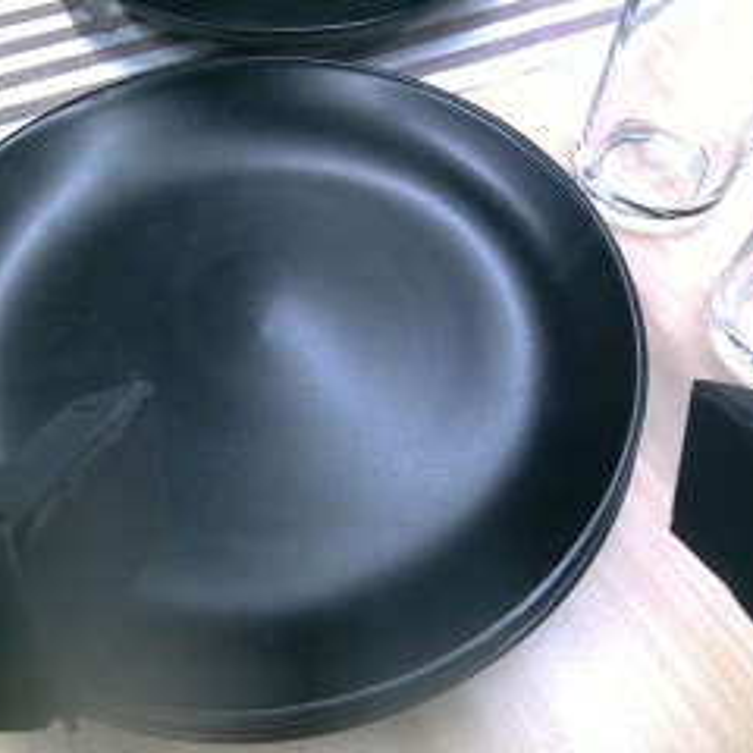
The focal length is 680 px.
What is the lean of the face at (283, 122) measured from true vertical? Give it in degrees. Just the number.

54

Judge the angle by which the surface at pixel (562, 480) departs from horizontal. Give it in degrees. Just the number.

33

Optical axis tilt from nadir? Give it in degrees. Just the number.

31

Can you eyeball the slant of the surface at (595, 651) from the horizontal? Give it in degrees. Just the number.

0

